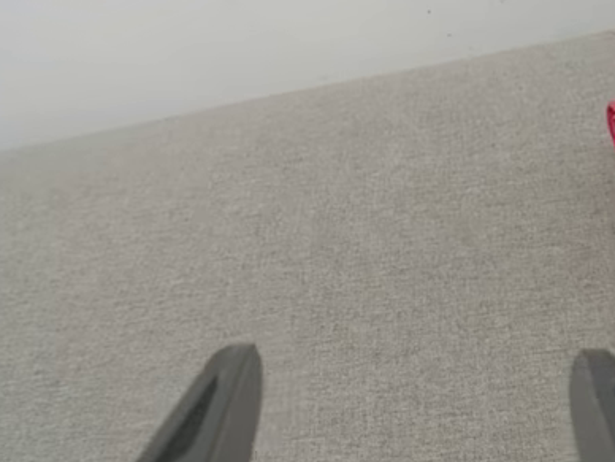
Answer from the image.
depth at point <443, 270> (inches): 12.4
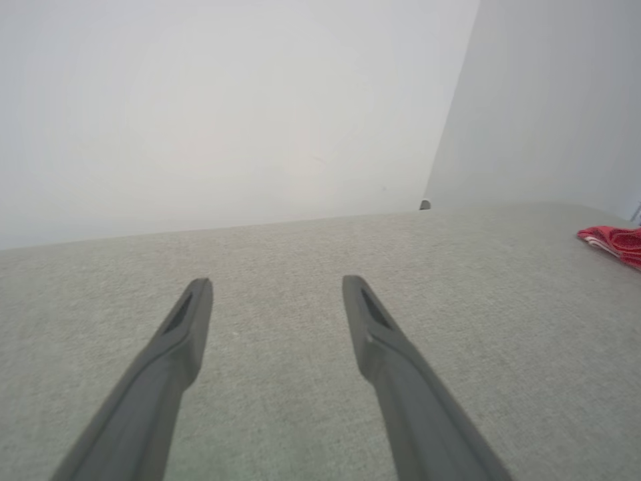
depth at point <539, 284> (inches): 11.9
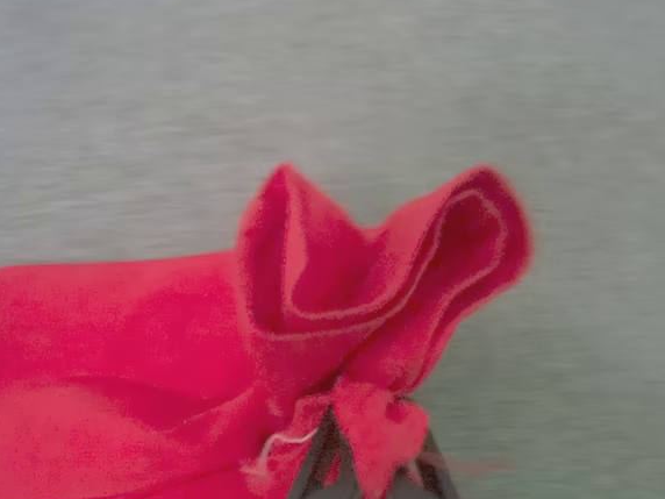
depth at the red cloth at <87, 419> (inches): 6.1
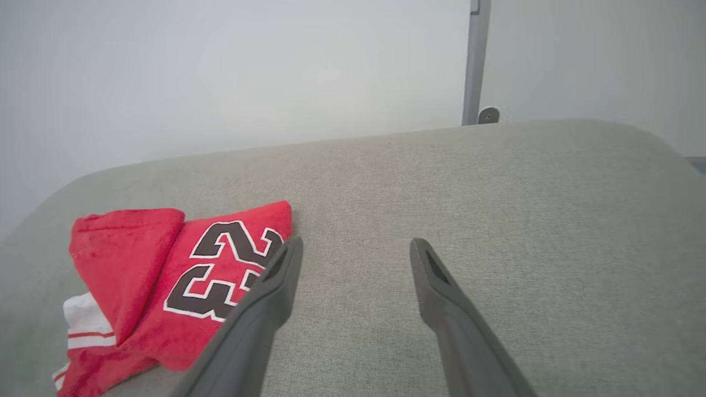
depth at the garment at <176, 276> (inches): 8.8
